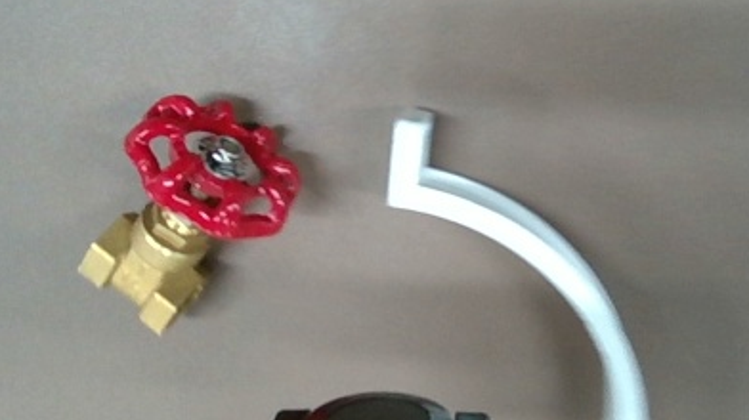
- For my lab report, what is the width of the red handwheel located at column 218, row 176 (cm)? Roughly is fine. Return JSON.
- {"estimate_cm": 5}
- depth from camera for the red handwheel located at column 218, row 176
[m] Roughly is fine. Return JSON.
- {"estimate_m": 0.21}
